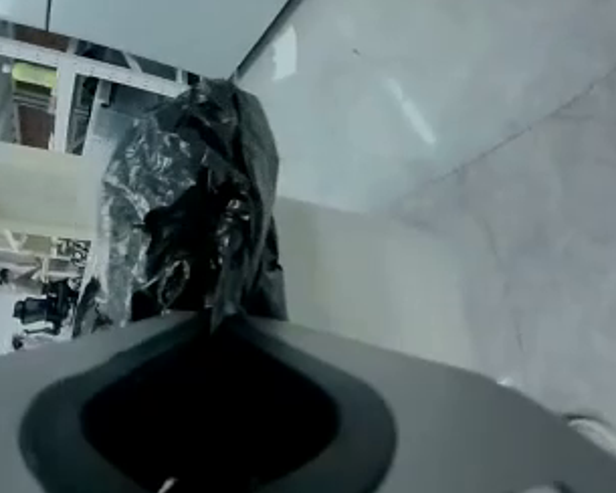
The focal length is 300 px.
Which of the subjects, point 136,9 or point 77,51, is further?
point 77,51

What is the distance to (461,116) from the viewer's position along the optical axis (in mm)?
477

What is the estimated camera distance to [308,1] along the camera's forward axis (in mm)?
712

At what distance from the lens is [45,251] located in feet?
7.064

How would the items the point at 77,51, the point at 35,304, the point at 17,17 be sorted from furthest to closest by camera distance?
the point at 35,304, the point at 77,51, the point at 17,17

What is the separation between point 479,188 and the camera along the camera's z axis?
1.530 feet

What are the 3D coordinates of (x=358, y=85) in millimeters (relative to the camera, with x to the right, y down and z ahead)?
(125, -338, 620)

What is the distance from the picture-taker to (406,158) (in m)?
0.554

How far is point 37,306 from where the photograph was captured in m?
3.542

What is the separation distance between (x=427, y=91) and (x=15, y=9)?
106.5 centimetres

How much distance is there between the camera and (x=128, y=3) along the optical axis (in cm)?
54.2

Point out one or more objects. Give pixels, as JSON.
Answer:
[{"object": "plastic bag", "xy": [190, 199]}]

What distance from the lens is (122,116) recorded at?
0.866m

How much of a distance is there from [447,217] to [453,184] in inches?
2.04

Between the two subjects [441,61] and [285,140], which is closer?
[441,61]

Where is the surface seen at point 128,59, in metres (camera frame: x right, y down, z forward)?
(-0.570, -0.606, 0.750)

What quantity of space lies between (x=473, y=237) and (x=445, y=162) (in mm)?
127

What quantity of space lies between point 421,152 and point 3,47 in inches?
44.34
